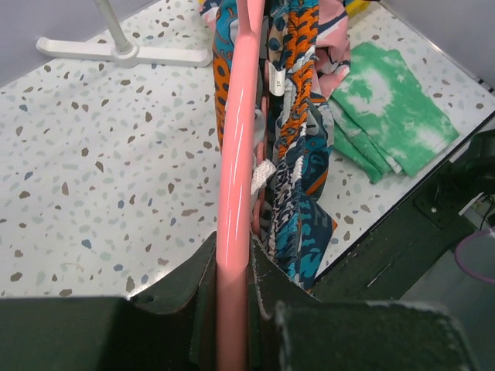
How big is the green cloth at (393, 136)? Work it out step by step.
Actual size ~ 23.0 cm
Opposite edges: (348, 75), (419, 170)
Size in pixels = sqrt((419 - 348)**2 + (170 - 75)**2) = 119 px
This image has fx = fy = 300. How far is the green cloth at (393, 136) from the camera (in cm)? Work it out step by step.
Distance from the camera = focal length * actual size / size in pixels = 300 * 23.0 / 119 = 58.0 cm
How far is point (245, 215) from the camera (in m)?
0.106
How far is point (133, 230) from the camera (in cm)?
54.0
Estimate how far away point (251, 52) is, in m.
0.127
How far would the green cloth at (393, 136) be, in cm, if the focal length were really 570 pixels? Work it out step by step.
Distance from the camera = focal length * actual size / size in pixels = 570 * 23.0 / 119 = 110.2 cm
